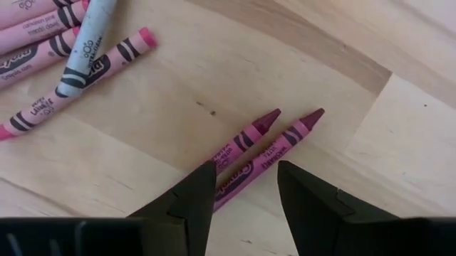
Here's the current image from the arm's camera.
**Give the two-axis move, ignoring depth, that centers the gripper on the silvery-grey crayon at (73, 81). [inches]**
Left by 2.9 inches; up by 1.6 inches

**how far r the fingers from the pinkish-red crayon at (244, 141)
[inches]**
0.5 inches

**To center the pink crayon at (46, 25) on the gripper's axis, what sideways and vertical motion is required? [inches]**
Left by 3.4 inches; up by 2.5 inches

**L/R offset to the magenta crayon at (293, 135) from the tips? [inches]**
Right by 0.8 inches

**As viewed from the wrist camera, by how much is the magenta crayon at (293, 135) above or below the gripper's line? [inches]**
Up by 0.6 inches

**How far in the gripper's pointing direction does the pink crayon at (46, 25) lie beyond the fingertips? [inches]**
0.3 inches

